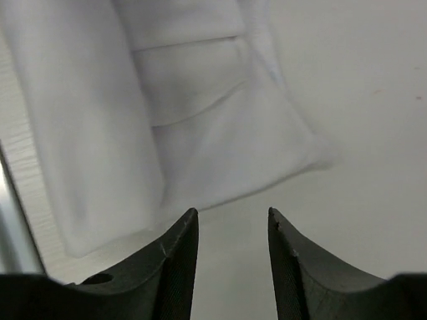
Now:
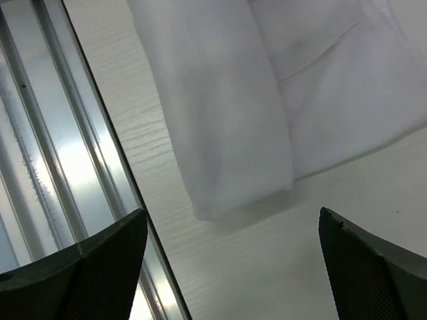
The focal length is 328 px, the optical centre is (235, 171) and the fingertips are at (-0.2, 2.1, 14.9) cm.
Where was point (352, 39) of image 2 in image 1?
[240, 94]
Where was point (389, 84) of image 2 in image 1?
[269, 137]
